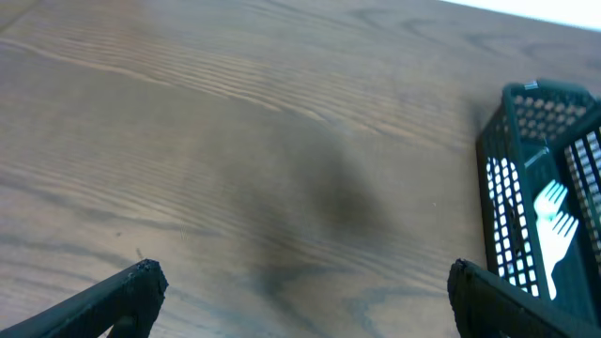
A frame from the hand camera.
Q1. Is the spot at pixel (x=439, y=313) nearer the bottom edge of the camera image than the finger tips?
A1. Yes.

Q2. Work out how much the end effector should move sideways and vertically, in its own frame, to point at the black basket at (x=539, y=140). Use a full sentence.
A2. The alignment correction needed for the black basket at (x=539, y=140) in the tool frame is 30.8cm right and 6.6cm down.

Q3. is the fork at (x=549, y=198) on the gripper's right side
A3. yes

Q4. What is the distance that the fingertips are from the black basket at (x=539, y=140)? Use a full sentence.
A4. The black basket sits 43.5cm from the gripper's fingertips.

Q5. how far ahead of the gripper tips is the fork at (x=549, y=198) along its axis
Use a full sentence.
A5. Looking down the gripper's axis, the fingertips are behind the fork at (x=549, y=198) by 23.6cm.

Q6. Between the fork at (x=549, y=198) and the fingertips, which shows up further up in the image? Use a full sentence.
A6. The fork at (x=549, y=198) is further up in the image.

